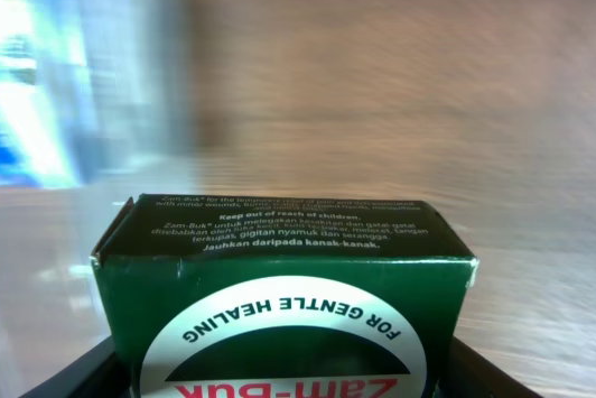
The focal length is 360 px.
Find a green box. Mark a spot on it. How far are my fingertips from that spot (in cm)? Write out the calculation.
Where the fingertips would meet: at (290, 328), depth ≈ 9.5 cm
Green box: at (280, 297), depth ≈ 6.1 cm
Ahead = object depth - fingertip depth = 6.1 - 9.5 = -3.4 cm
Right of the fingertips ≈ -0.2 cm
Down from the fingertips ≈ -1.8 cm
Total distance = √(ahead² + right² + down²) = √((-3.4)² + (-0.2)² + (-1.8)²) = 3.9 cm
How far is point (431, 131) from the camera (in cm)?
18.8
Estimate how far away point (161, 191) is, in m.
0.233
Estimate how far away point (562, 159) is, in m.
0.179
